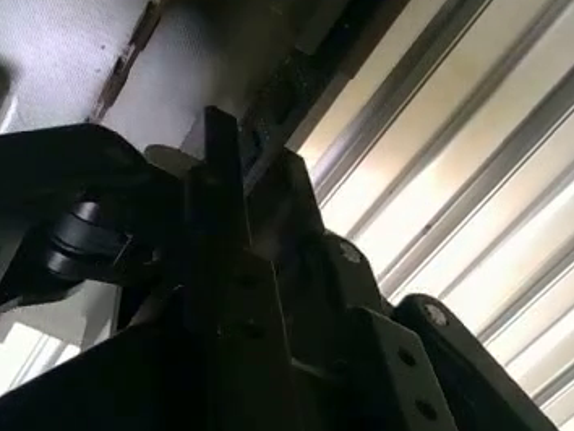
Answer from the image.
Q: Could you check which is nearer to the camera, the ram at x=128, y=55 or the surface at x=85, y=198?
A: surface at x=85, y=198
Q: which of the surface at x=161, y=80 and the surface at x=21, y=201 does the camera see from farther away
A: surface at x=161, y=80
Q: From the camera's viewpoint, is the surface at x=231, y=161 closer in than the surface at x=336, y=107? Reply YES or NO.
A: YES
